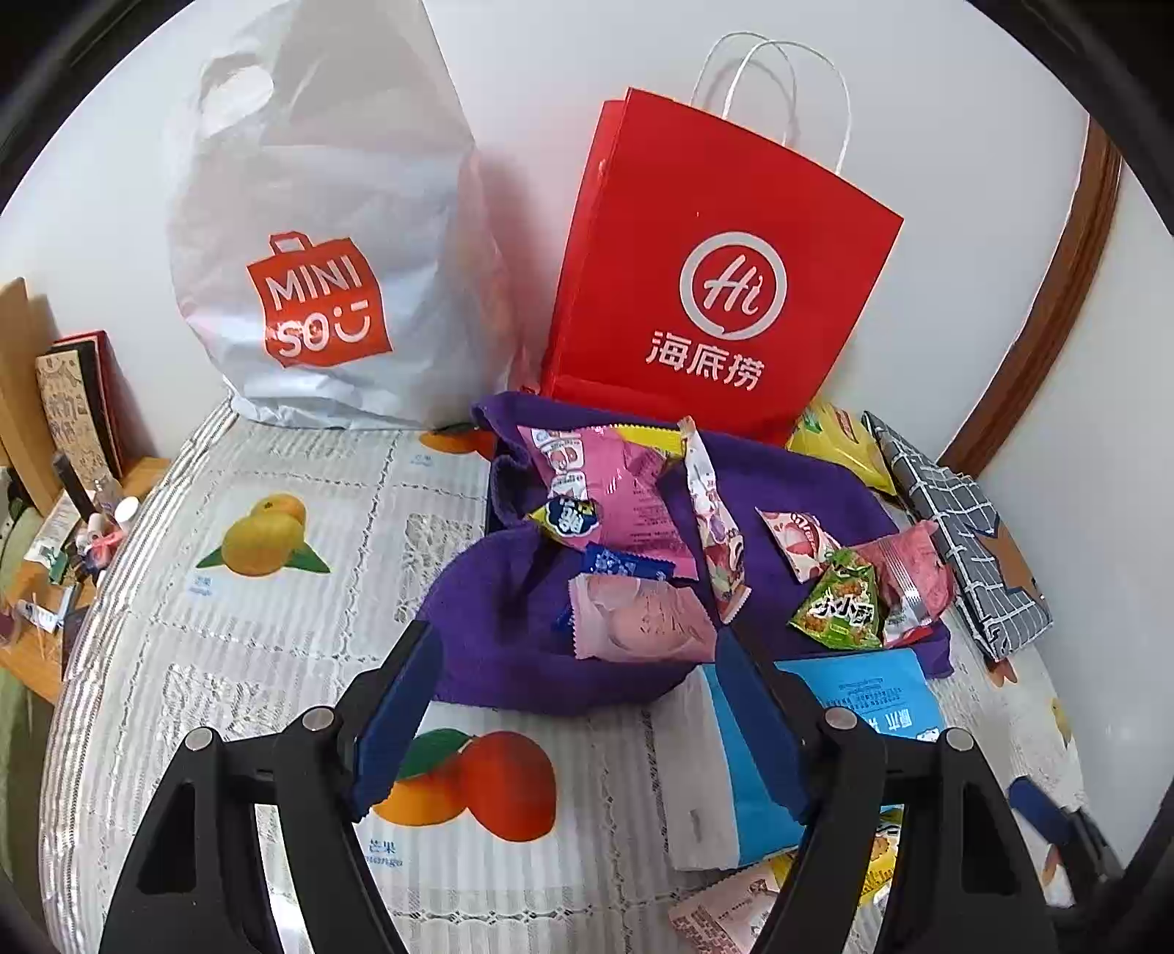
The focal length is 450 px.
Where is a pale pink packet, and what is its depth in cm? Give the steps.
Location: (639, 617)
Edge pixels: (642, 578), (642, 662)
Size in pixels = 662 - 578 = 84 px
Actual size ≈ 3.9 cm
Distance from the camera = focal length · actual size / size in pixels = 450 · 3.9 / 84 = 20.9 cm
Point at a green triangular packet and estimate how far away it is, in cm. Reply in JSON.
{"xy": [841, 602], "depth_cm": 25.0}
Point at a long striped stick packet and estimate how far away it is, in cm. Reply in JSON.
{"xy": [716, 536], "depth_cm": 25.1}
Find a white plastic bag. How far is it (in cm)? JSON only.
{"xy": [316, 257], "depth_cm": 19.8}
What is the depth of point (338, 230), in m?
0.185
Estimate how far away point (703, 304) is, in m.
0.292
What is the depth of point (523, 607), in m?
0.228
